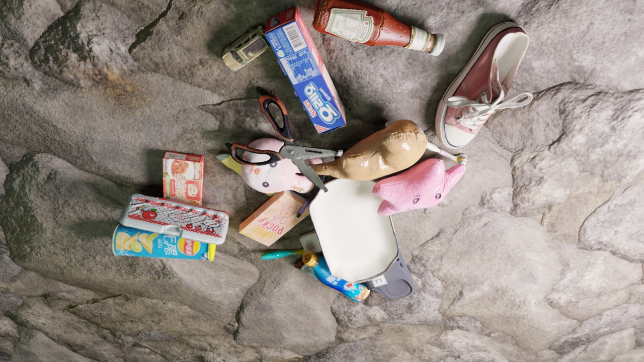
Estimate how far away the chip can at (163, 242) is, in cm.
102.0
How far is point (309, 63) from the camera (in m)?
0.73
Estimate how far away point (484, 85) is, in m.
0.73
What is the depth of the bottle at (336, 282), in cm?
108.9
